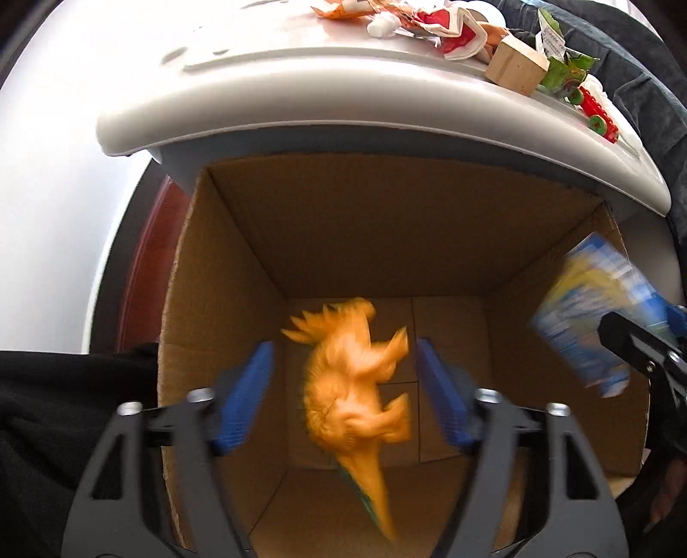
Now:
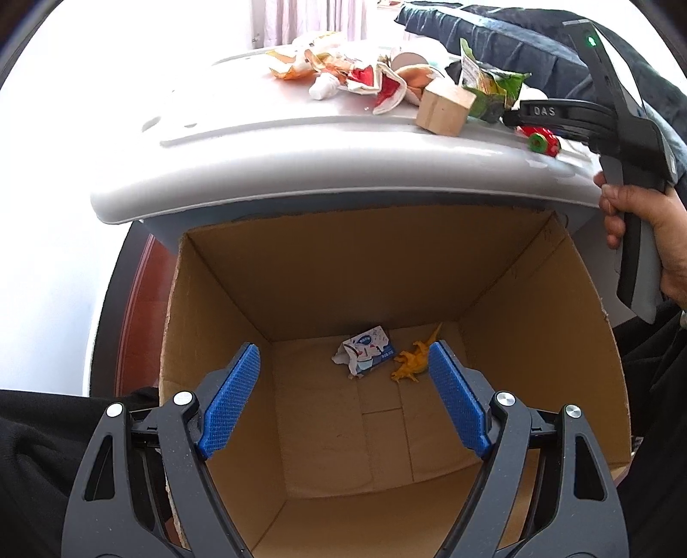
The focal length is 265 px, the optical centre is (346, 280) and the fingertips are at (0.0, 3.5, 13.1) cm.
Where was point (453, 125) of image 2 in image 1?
[526, 84]
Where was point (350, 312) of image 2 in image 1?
[374, 274]
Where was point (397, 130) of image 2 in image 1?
[465, 77]
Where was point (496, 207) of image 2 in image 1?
[553, 183]
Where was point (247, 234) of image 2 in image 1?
[279, 171]
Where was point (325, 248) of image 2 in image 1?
[365, 199]
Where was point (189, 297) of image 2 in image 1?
[204, 241]
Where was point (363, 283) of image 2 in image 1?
[397, 245]
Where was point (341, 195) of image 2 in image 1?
[395, 134]
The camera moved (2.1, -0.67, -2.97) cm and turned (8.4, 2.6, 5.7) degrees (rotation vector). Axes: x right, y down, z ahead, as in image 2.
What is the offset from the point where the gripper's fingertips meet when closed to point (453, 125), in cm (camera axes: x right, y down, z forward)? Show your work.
In image 1: (526, 84)
Lens distortion: too large to triangulate
Estimated depth ≈ 16.1 cm
Right of the camera ≈ 8.0 cm
Down from the camera ≈ -11.6 cm
From the fingertips = (right, down, depth) − fingertips = (8.0, -11.6, 16.1) − (0.0, 3.5, 13.1) = (8.0, -15.1, 3.0) cm
Would the fingertips close on that exact spot? no
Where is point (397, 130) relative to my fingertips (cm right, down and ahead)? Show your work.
In image 1: (465, 77)
Lens distortion: too large to triangulate
Estimated depth ≈ 17.3 cm
Right of the camera ≈ 3.8 cm
Down from the camera ≈ -11.2 cm
From the fingertips = (right, down, depth) − fingertips = (3.8, -11.2, 17.3) − (0.0, 3.5, 13.1) = (3.8, -14.7, 4.2) cm
Would the fingertips close on that exact spot? no
